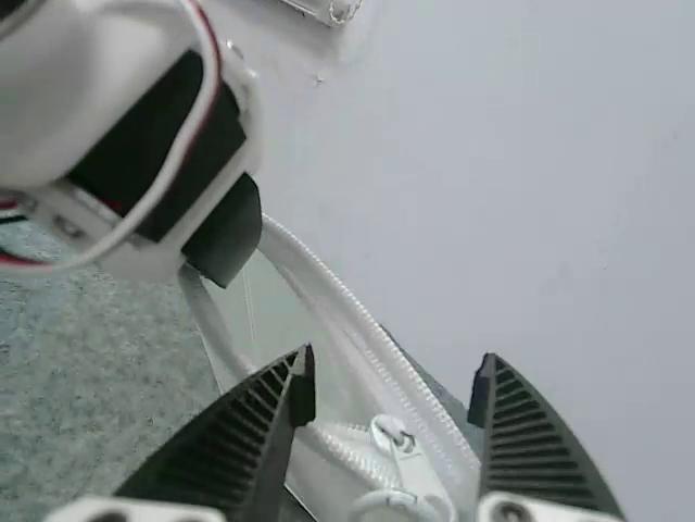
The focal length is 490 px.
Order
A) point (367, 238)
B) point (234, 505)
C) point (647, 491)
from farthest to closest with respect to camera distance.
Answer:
point (367, 238), point (647, 491), point (234, 505)

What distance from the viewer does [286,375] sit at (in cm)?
11.6

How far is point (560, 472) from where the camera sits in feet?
0.273

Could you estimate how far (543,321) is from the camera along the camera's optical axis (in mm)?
423

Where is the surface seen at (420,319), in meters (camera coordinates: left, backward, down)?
(-0.065, -0.500, 0.058)

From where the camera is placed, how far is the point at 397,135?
512 mm

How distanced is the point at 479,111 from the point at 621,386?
26.9cm

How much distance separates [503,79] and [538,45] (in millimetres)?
39

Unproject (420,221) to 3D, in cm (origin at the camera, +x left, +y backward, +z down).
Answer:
(-6.4, -49.5, -4.1)

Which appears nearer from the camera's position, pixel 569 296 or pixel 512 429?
pixel 512 429

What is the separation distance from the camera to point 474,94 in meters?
0.464

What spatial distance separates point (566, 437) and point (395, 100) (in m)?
0.467

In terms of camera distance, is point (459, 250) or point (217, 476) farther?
point (459, 250)

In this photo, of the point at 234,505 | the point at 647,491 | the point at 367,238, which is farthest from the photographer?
the point at 367,238

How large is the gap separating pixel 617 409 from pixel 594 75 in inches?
10.83

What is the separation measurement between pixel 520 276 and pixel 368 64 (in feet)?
0.920

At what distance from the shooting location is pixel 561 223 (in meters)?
0.413

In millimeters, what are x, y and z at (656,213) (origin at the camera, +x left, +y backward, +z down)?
(-228, -376, -37)

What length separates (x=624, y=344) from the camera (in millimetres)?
393

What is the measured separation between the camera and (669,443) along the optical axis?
1.269ft

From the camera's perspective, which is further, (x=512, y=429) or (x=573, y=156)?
(x=573, y=156)

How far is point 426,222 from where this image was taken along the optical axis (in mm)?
491

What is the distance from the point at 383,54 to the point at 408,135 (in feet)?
0.308
